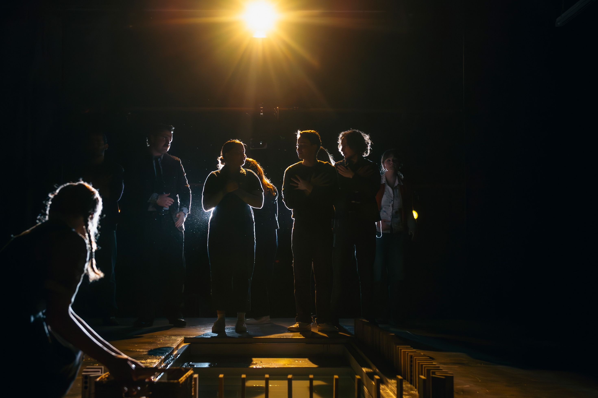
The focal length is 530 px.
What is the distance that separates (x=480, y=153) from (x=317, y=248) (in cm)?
260

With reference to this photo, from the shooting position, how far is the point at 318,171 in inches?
171

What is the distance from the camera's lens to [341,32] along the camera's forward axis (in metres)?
5.94

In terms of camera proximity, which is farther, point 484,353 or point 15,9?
point 15,9

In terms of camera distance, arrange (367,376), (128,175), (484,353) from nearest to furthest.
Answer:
(367,376) → (484,353) → (128,175)

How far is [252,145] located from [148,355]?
2.96 m

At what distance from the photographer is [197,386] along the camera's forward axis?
2.33 metres

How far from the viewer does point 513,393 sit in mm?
2840

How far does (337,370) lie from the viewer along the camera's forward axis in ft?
12.5

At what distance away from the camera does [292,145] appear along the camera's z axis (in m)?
5.97

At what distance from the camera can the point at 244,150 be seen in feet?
14.6

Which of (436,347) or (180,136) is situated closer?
(436,347)

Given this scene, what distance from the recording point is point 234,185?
410 cm

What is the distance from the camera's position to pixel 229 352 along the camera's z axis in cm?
411

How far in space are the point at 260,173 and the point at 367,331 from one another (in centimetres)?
162

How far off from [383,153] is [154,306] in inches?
106

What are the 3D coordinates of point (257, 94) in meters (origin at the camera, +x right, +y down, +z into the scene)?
(-0.47, -1.18, 5.91)

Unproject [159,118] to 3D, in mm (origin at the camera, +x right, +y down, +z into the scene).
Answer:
(-1542, -888, 5762)

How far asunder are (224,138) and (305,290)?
228 cm

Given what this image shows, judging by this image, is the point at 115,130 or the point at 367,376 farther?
the point at 115,130

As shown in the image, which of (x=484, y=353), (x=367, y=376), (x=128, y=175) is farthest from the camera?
(x=128, y=175)

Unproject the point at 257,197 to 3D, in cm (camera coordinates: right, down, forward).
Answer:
(-33, -1, 415)

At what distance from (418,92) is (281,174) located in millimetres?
1794
